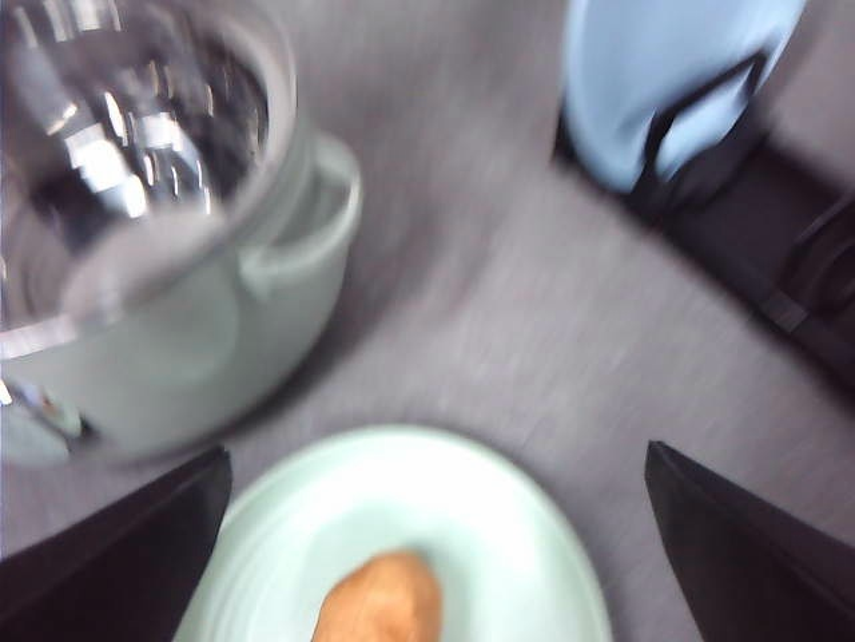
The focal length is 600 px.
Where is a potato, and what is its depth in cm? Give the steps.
Pixel: (385, 599)
Edges: (326, 596), (441, 596)
Size in the image = 441 - 326 = 115 px
True size ≈ 5.0 cm
Distance = focal length · true size / size in the image = 600 · 5.0 / 115 = 26.1 cm
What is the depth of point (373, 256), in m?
0.409
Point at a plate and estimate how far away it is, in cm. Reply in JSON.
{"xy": [401, 495], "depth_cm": 32.0}
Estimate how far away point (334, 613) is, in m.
0.251
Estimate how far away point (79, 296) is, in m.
0.369
